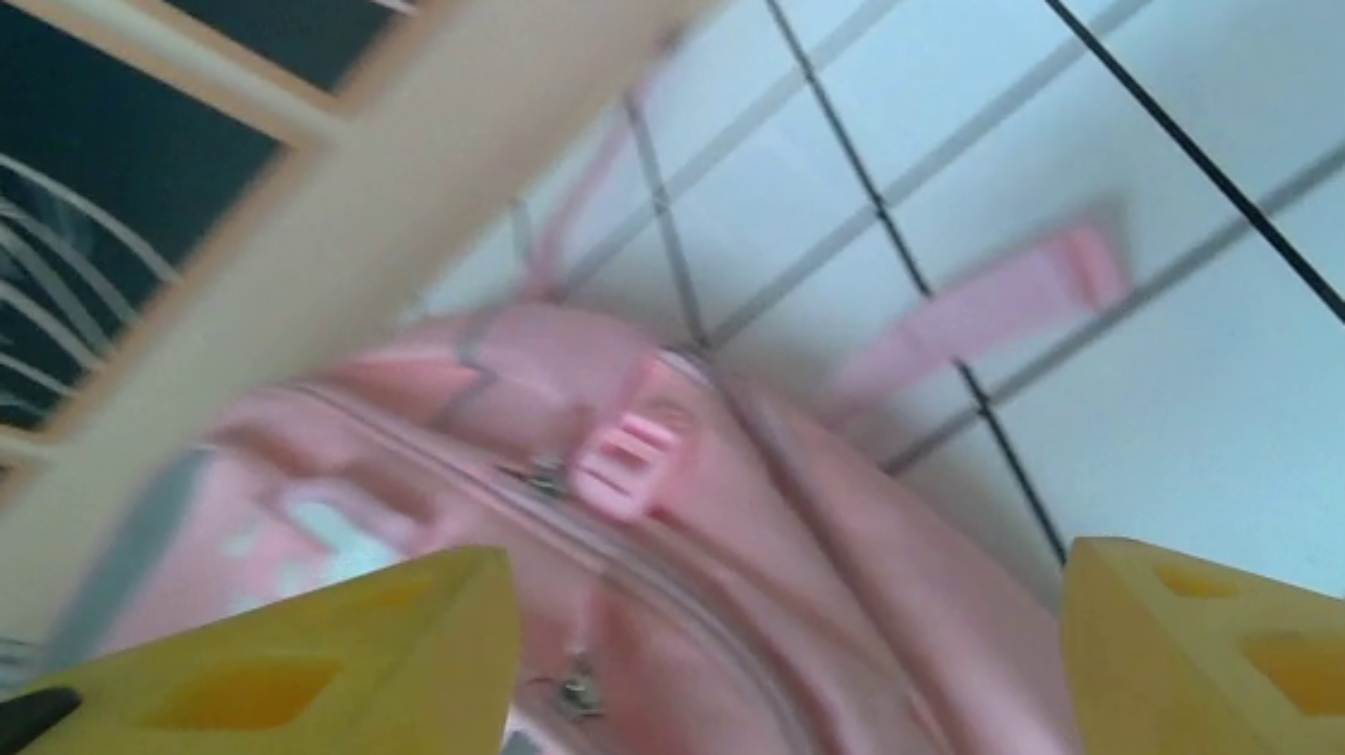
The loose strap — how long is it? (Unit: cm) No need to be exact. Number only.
12

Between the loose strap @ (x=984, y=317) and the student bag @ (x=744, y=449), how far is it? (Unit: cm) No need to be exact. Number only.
10

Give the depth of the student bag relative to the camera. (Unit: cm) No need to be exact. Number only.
28

